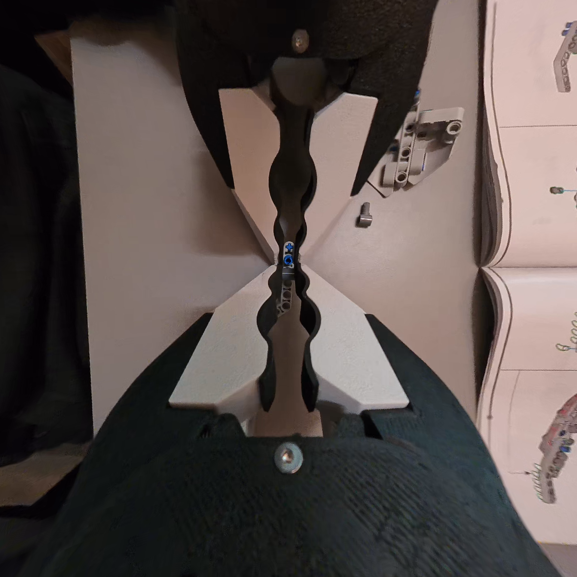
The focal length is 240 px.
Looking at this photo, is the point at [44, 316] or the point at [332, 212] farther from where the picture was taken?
the point at [44, 316]
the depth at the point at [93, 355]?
18.2 cm
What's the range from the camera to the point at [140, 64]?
17.4 cm
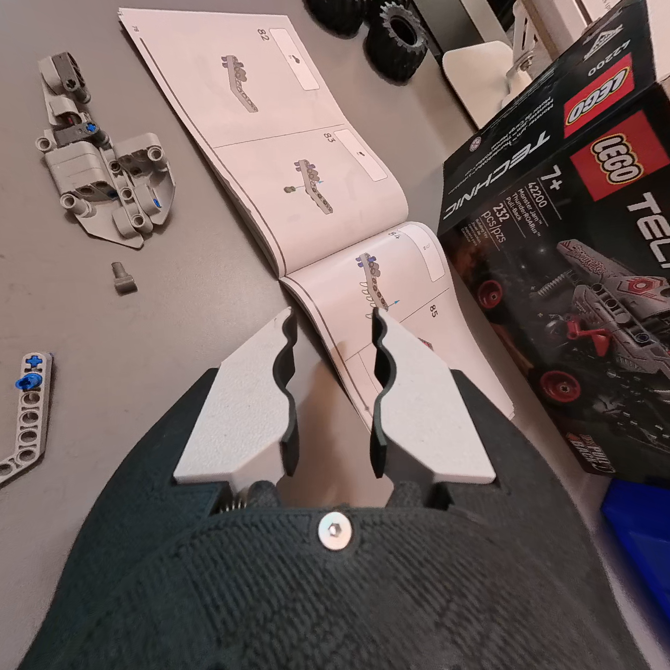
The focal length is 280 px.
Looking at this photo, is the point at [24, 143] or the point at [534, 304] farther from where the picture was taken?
the point at [534, 304]
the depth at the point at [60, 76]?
14.3 cm
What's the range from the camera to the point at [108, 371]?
14.1 cm
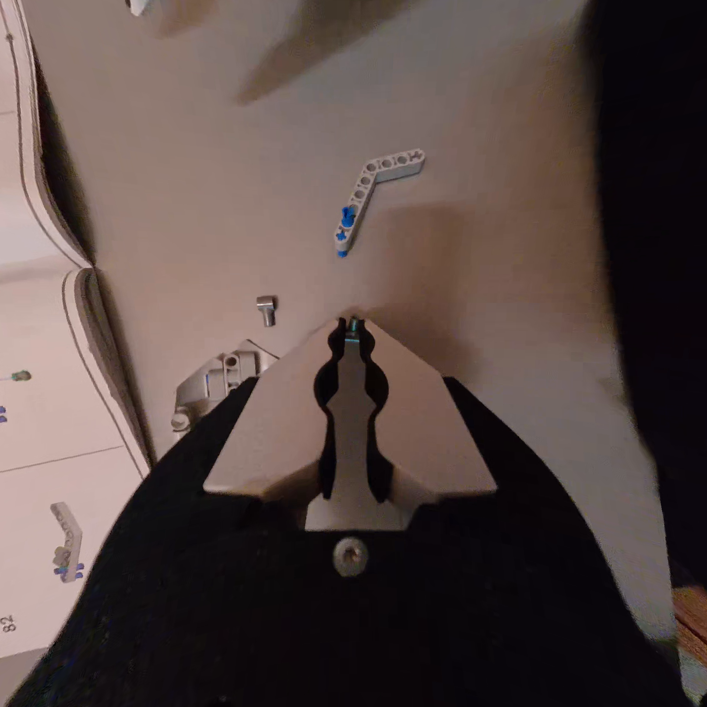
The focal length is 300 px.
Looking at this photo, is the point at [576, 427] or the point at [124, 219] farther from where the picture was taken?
the point at [576, 427]
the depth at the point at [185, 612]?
4.4 cm
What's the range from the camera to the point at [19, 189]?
12.6 cm
